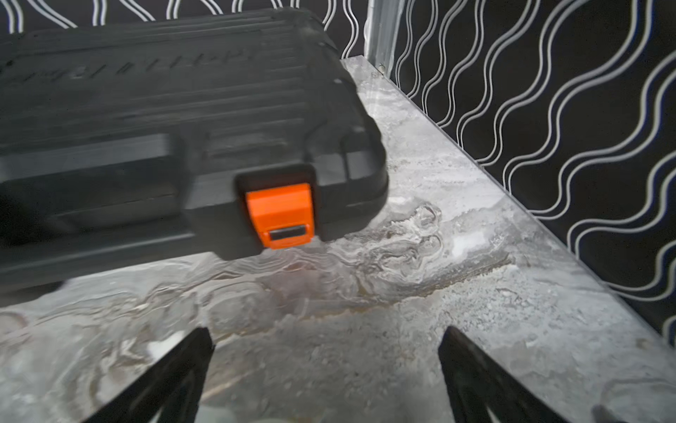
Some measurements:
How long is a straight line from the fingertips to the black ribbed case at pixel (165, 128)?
I estimate 0.153 m.
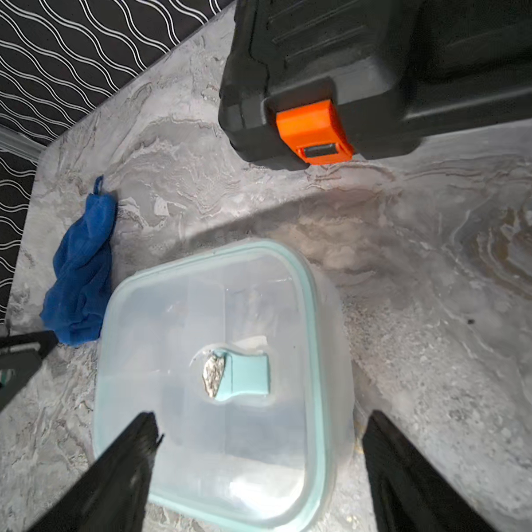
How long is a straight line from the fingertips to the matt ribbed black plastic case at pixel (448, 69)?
I estimate 0.193 m.
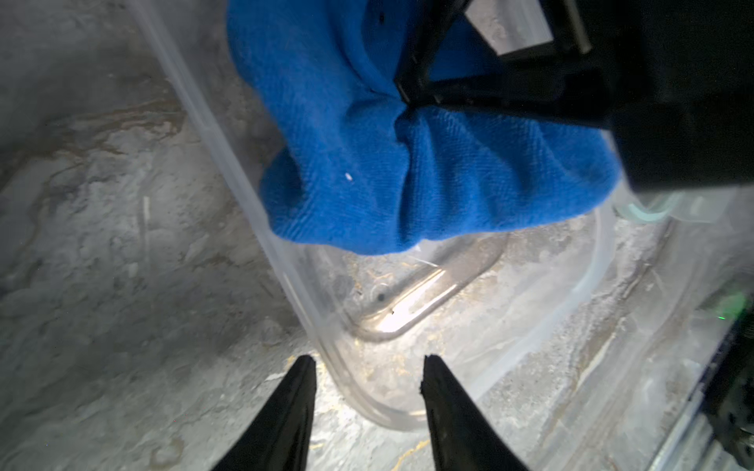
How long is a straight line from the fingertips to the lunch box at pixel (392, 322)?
I estimate 0.054 m.
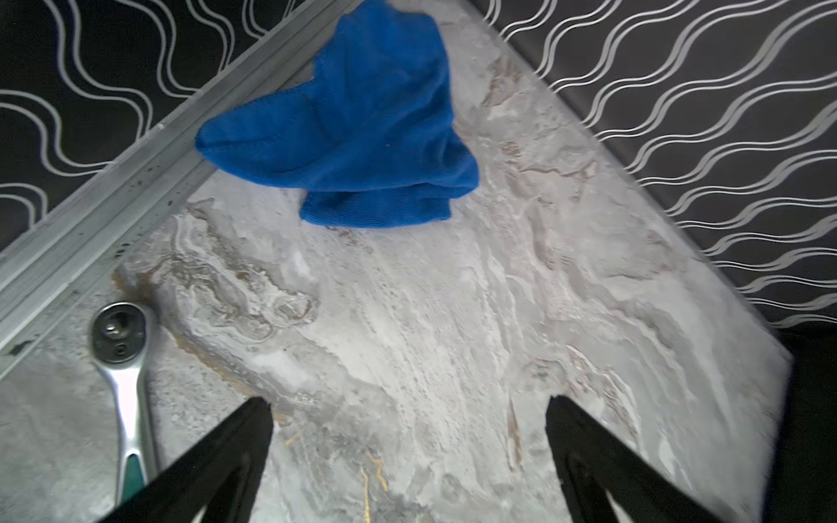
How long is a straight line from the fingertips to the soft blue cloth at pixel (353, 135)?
I estimate 0.178 m.
